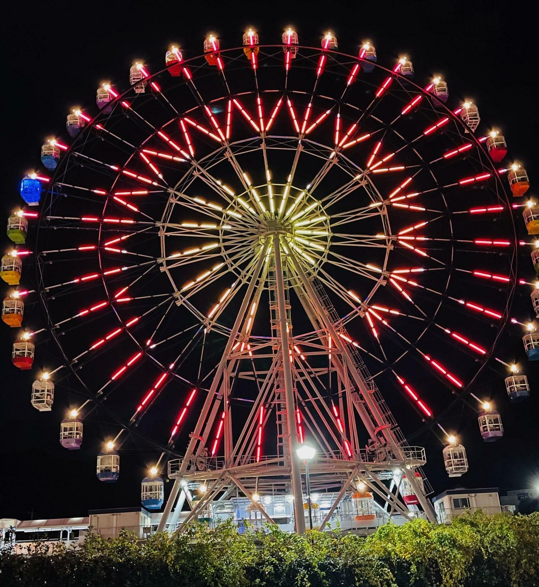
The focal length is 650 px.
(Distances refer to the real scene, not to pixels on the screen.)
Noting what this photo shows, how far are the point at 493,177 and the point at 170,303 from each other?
1636 cm

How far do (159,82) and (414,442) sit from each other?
73.4 ft

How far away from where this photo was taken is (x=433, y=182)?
31094 mm

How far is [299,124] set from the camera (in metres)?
31.1

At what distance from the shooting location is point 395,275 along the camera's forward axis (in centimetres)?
3219

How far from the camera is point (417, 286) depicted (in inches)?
1262

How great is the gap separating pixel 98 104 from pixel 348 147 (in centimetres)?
1179

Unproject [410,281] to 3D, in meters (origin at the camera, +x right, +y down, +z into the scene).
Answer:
(6.91, -0.57, 31.89)

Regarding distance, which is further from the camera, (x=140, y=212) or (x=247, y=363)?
(x=247, y=363)

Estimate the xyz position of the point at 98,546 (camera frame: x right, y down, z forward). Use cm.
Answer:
(-426, 632, 1620)

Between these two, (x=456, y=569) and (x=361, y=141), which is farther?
(x=361, y=141)

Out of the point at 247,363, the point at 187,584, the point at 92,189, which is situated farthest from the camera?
the point at 247,363

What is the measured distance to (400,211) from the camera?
3231cm

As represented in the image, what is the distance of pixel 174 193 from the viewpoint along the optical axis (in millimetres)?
29859

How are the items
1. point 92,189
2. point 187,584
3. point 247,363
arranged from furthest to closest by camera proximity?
1. point 247,363
2. point 92,189
3. point 187,584

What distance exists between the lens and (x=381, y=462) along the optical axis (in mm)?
27094

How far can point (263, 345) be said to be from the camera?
91.8 feet

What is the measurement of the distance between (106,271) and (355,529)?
16566 mm

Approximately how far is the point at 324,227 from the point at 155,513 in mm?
23961

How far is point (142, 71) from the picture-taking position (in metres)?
30.2

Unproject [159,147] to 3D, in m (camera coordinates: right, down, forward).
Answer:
(-5.17, -6.85, 30.42)

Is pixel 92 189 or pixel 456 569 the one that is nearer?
pixel 456 569

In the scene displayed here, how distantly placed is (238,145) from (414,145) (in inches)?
333
